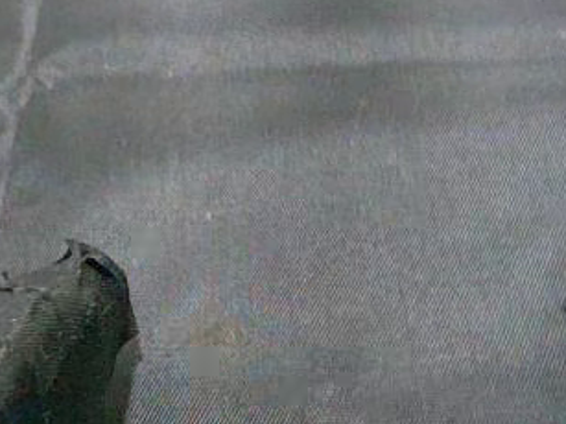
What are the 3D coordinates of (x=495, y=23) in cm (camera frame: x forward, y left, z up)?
(15.3, -4.4, 3.9)

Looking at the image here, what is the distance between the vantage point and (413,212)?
0.127 metres

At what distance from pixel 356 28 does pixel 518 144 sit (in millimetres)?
42

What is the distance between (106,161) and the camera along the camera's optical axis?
13.8cm

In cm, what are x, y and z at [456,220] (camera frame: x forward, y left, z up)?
(12.6, -2.9, -0.1)

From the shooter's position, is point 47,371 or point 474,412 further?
point 474,412

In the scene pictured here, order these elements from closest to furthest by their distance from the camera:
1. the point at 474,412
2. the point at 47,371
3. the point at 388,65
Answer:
1. the point at 47,371
2. the point at 474,412
3. the point at 388,65

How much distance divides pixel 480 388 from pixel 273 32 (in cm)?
8.2

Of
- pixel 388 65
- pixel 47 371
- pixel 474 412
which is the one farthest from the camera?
pixel 388 65

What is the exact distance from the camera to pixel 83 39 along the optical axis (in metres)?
0.153

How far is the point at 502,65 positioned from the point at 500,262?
46 millimetres

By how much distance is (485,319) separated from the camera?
0.376ft

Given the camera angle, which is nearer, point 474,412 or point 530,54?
point 474,412

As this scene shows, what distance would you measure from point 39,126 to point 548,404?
10.0cm

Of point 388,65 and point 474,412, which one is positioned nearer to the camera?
point 474,412

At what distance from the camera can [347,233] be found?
12.5cm

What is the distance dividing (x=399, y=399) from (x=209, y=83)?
2.80 inches

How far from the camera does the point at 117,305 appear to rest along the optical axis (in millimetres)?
95

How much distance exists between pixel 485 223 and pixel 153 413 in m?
0.061

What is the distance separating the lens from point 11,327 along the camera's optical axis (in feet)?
0.253

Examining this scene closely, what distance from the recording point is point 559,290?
0.384 feet

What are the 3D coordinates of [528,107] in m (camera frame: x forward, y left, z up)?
(0.140, -0.046, 0.020)

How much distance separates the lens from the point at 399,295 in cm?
11.8
